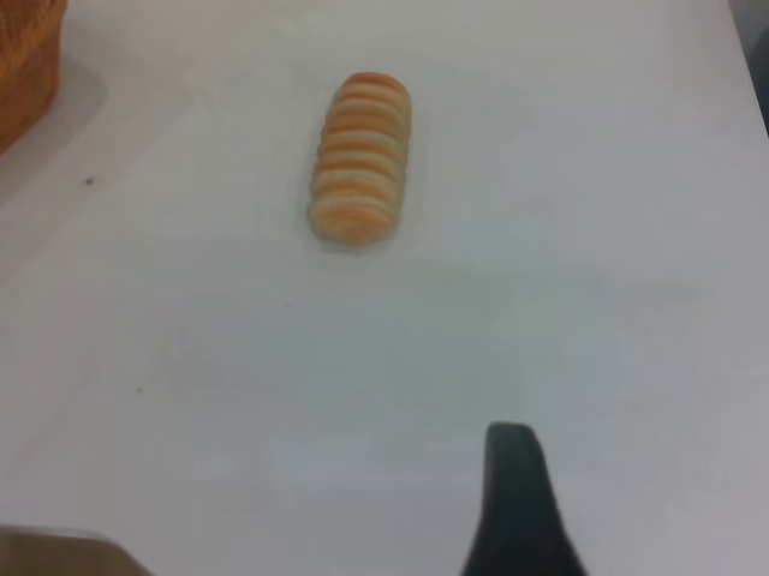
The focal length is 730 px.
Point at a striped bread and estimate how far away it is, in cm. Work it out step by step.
Pixel: (358, 177)
Edge pixels: (317, 153), (405, 165)
Size in the image = √((405 - 317)² + (165 - 153)²) = 89 px
Physical size ≈ 6.3 cm
Distance = focal length × physical size / size in the image = 730 × 6.3 / 89 = 51.7 cm
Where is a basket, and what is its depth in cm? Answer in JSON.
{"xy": [30, 23], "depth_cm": 46.4}
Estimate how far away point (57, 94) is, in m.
0.559
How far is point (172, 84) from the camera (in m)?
0.583
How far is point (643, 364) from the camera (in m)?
0.468
